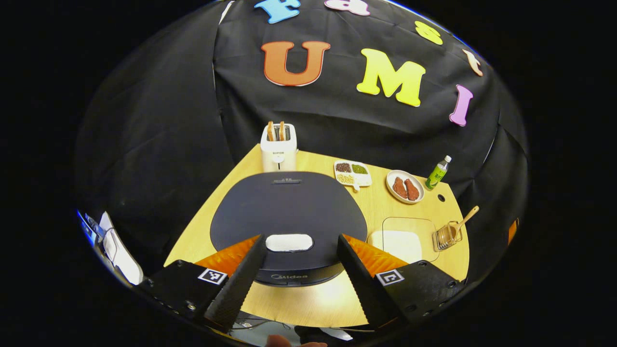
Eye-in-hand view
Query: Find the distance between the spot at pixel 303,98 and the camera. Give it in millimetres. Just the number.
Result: 626
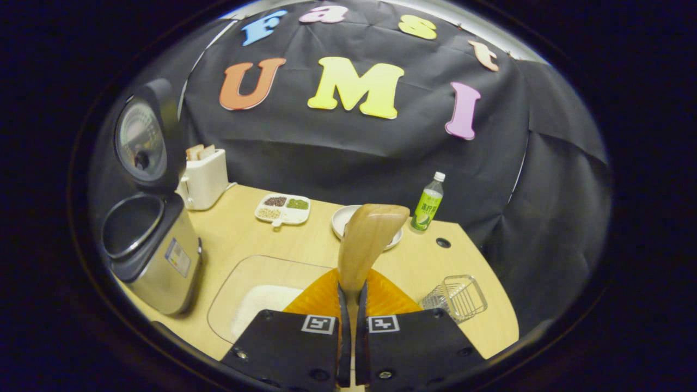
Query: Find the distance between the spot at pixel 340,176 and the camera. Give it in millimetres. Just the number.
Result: 706
